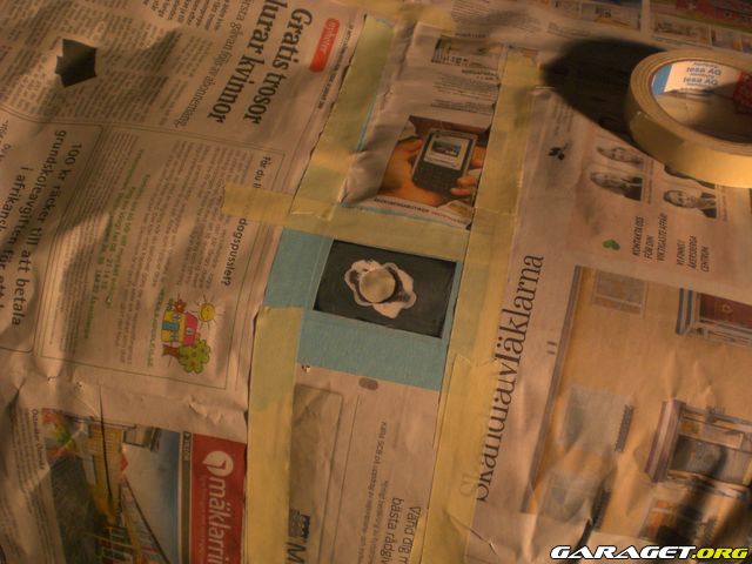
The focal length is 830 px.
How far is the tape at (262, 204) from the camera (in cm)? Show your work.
Edge pixels: (223, 198), (290, 211)
Actual size ≈ 3.1 cm
Apparent size = sqrt((290 - 223)^2 + (211 - 198)^2) = 68 px
Depth = focal length * actual size / apparent size = 830 * 3.1 / 68 = 37.8 cm
